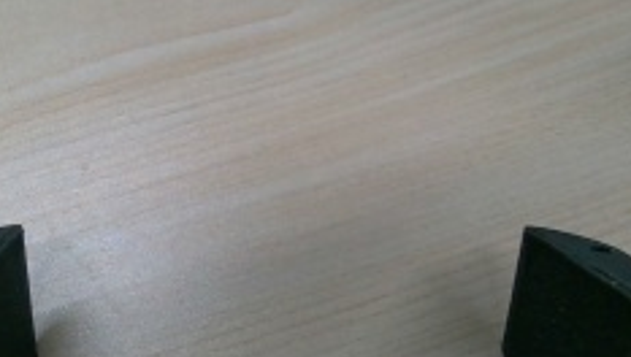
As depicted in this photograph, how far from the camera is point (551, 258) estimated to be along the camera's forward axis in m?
0.09

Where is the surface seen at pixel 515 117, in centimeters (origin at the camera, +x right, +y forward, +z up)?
(4.5, 14.6, 1.4)

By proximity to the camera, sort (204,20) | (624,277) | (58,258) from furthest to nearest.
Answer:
(204,20) > (58,258) > (624,277)

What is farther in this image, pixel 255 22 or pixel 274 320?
pixel 255 22

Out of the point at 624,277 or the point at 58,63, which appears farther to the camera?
the point at 58,63

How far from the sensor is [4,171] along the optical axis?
0.374ft

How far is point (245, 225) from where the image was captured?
0.12m

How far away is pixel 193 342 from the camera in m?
0.10

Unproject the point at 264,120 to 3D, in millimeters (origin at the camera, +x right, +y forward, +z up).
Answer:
(-12, 134, 13)

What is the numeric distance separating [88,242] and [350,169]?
57 mm

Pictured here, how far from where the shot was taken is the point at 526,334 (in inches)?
3.61

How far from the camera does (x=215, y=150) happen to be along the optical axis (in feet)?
0.42

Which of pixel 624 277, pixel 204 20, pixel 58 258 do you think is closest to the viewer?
pixel 624 277

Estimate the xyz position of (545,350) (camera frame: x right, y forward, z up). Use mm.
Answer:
(32, 87, -25)

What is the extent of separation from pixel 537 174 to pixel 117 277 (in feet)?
0.30

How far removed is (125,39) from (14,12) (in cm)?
2.9

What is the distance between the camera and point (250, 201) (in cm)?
12.2

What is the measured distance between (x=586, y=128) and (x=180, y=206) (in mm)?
95

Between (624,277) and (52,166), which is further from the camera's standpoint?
(52,166)

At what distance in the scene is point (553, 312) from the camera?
0.09 m

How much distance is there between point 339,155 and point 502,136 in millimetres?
38

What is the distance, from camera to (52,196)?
0.371 feet
